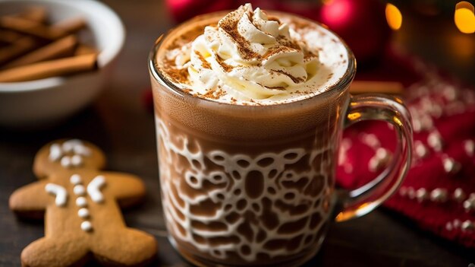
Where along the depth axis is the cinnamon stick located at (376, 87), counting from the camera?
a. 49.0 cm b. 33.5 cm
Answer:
a. 49.0 cm
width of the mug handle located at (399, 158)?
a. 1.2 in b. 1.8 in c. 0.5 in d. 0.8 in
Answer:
a. 1.2 in
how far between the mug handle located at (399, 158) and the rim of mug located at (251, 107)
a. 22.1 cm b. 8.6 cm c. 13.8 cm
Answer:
b. 8.6 cm
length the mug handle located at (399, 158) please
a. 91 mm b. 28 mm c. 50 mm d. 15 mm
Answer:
c. 50 mm
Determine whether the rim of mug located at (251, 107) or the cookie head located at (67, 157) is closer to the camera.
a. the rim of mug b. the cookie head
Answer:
a. the rim of mug
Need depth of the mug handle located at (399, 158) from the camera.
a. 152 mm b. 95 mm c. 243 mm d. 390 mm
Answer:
d. 390 mm
